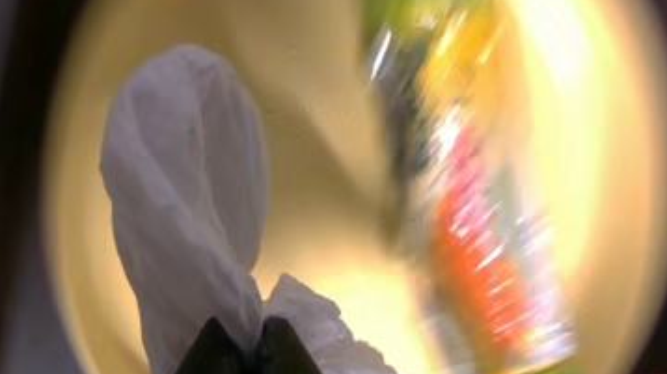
Between pixel (522, 45) and pixel (99, 302), the one closer to the camera is pixel (99, 302).
Comparing pixel (593, 153) with pixel (341, 159), the object at greater depth is pixel (593, 153).
In the depth comparison of pixel (600, 369) and pixel (271, 112), the closer one is pixel (271, 112).
From the viewpoint of this photo, pixel (634, 358) is 24.2 cm away.
The Euclidean distance from pixel (341, 159) to pixel (593, 153) measures 8.8 cm.
